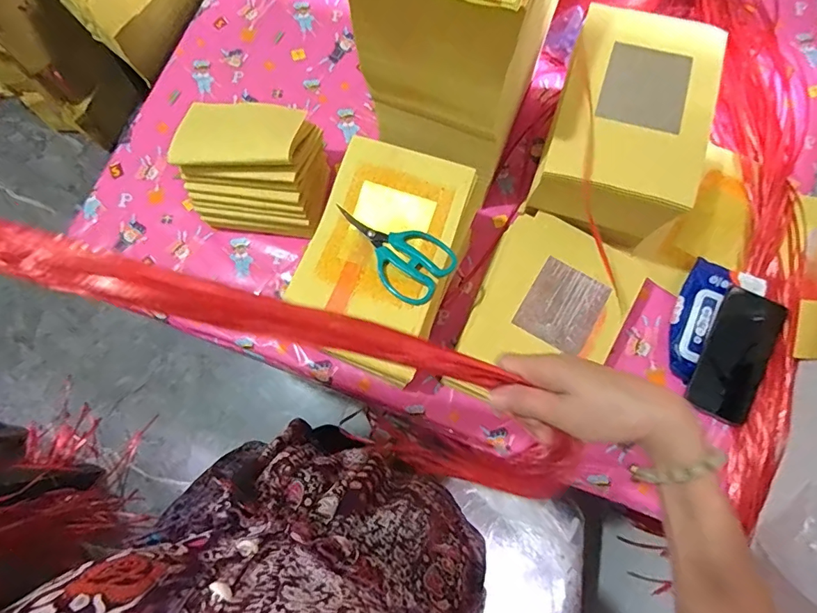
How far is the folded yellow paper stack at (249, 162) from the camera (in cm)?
64.7
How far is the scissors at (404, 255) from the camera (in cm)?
56.6
